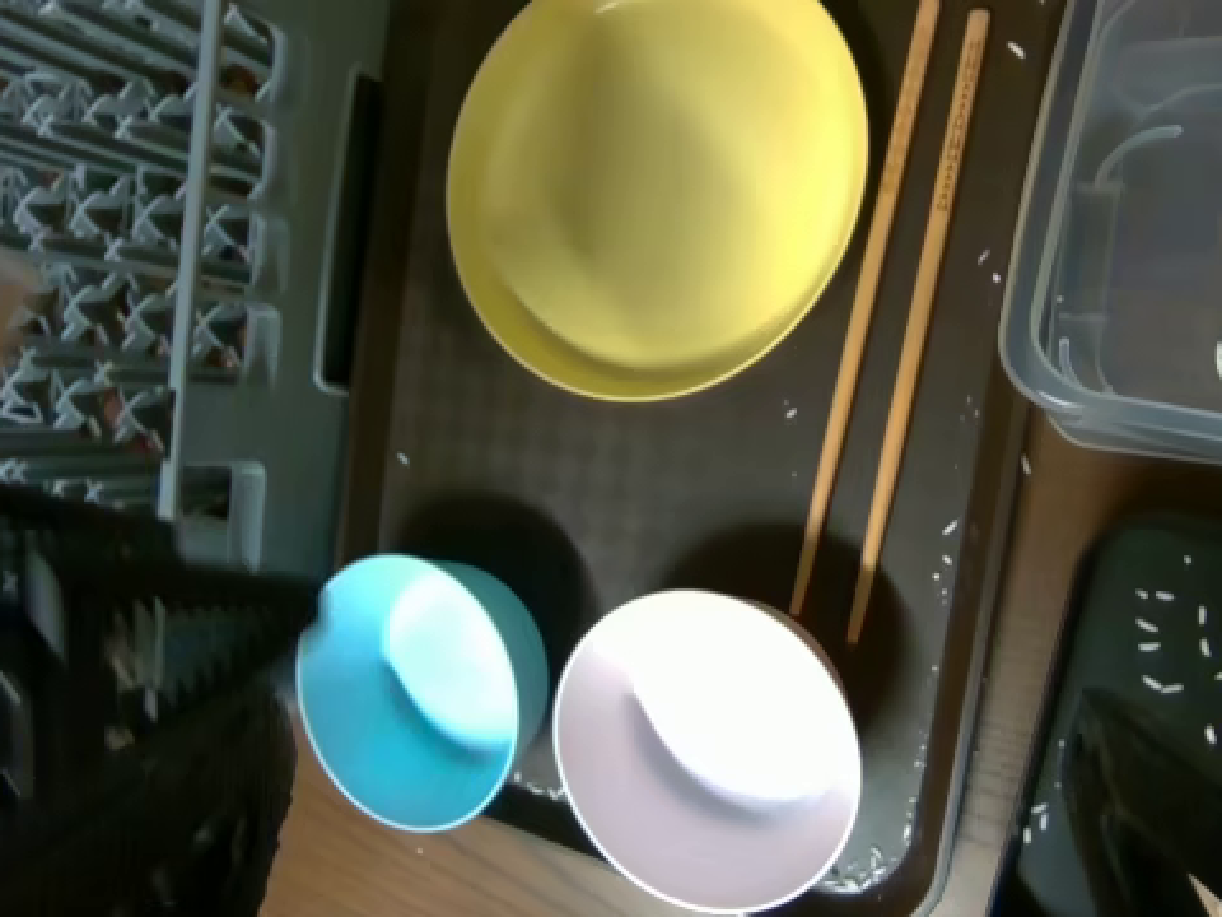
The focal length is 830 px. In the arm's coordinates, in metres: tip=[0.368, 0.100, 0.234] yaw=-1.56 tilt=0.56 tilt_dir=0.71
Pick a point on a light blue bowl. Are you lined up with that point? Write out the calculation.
Light blue bowl: pixel (423, 673)
Going straight down, the gripper lands at: (902, 541)
Gap right in the picture ≈ -0.225 m
Gap up in the picture ≈ -0.076 m
Picture right, in the arm's axes = (cos(yaw), sin(yaw)) = (cos(-1.56), sin(-1.56)) = (0.011, -1.000)
Picture up, in the arm's axes = (-sin(yaw), cos(yaw)) = (1.000, 0.011)
Move = gap right × picture right + gap up × picture up = -0.225 × (0.011, -1.000) + (-0.076) × (1.000, 0.011) = (-0.078, 0.224) m
Target = tip + move = (0.368, 0.100) + (-0.078, 0.224) = (0.290, 0.324) m
Length of the move = √((-0.078)² + 0.224²) = 0.237 m
Lined up (within 0.02 m)? 0.237 ≥ 0.02, so no
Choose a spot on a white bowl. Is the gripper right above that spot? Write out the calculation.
White bowl: pixel (706, 727)
Going straight down, the gripper lands at: (902, 541)
Gap right in the picture ≈ -0.076 m
Gap up in the picture ≈ -0.078 m
Picture right, in the arm's axes = (cos(yaw), sin(yaw)) = (cos(-1.56), sin(-1.56)) = (0.011, -1.000)
Picture up, in the arm's axes = (-sin(yaw), cos(yaw)) = (1.000, 0.011)
Move = gap right × picture right + gap up × picture up = -0.076 × (0.011, -1.000) + (-0.078) × (1.000, 0.011) = (-0.079, 0.075) m
Target = tip + move = (0.368, 0.100) + (-0.079, 0.075) = (0.289, 0.175) m
Length of the move = √((-0.079)² + 0.075²) = 0.109 m
Lined up (within 0.02 m)? 0.109 ≥ 0.02, so no
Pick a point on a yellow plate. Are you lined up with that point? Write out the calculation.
Yellow plate: pixel (660, 154)
Going straight down, the gripper lands at: (902, 541)
Gap right in the picture ≈ -0.100 m
Gap up in the picture ≈ 0.160 m
Picture right, in the arm's axes = (cos(yaw), sin(yaw)) = (cos(-1.56), sin(-1.56)) = (0.011, -1.000)
Picture up, in the arm's axes = (-sin(yaw), cos(yaw)) = (1.000, 0.011)
Move = gap right × picture right + gap up × picture up = -0.100 × (0.011, -1.000) + 0.160 × (1.000, 0.011) = (0.159, 0.102) m
Target = tip + move = (0.368, 0.100) + (0.159, 0.102) = (0.527, 0.202) m
Length of the move = √(0.159² + 0.102²) = 0.189 m
Lined up (within 0.02 m)? 0.189 ≥ 0.02, so no
